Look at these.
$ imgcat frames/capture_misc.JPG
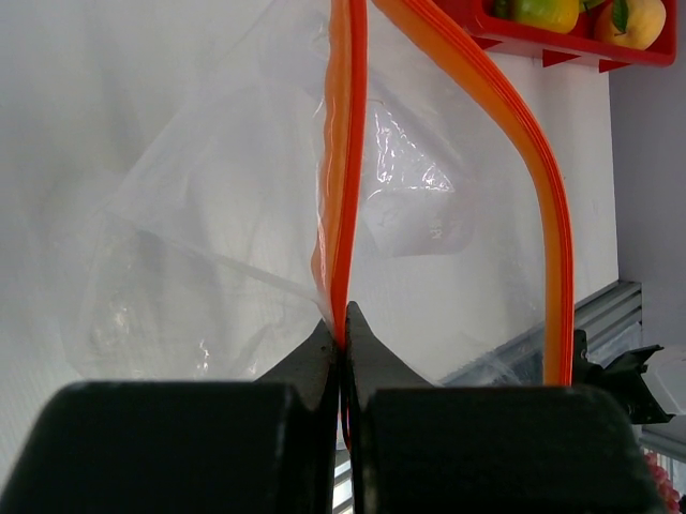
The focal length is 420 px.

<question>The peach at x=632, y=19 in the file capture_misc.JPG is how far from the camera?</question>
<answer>about 54.1 cm</answer>
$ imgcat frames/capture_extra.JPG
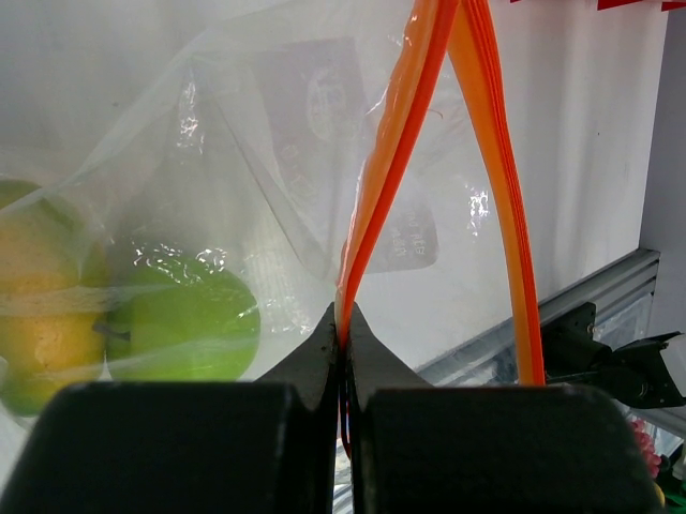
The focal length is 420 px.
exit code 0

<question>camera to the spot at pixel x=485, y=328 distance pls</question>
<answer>about 46.2 cm</answer>
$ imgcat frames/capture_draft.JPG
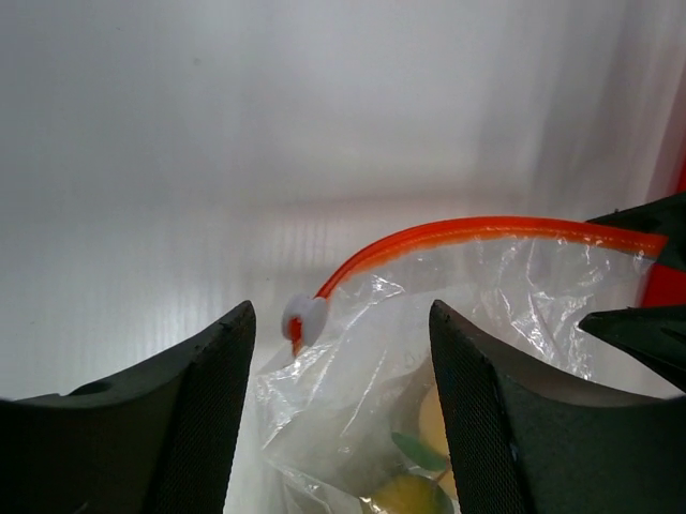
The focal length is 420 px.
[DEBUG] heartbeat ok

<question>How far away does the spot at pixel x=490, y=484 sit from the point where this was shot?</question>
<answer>about 8.9 cm</answer>
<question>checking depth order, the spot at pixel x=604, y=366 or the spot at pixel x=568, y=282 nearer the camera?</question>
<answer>the spot at pixel x=568, y=282</answer>
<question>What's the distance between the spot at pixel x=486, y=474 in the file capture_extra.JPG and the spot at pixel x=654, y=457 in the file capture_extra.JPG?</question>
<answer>about 103.6 cm</answer>
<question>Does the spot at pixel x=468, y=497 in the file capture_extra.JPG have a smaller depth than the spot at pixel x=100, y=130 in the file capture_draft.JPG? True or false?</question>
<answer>true</answer>
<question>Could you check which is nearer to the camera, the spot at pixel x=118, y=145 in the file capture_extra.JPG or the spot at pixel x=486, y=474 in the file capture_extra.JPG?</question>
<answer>the spot at pixel x=486, y=474 in the file capture_extra.JPG</answer>
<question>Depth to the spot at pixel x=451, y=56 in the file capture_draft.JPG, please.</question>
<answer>about 22.6 cm</answer>
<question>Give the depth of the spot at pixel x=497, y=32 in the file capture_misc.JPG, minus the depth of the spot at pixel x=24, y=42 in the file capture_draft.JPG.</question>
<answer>23.3 cm</answer>
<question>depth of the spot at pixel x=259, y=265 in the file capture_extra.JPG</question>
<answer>about 29.4 cm</answer>
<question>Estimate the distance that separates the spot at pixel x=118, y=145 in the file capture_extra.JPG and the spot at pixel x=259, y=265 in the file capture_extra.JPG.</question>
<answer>about 11.4 cm</answer>
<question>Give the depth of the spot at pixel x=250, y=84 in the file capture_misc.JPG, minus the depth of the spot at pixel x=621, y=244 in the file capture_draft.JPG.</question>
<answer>7.6 cm</answer>
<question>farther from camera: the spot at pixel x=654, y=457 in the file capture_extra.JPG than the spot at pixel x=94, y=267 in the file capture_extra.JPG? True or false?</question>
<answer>true</answer>
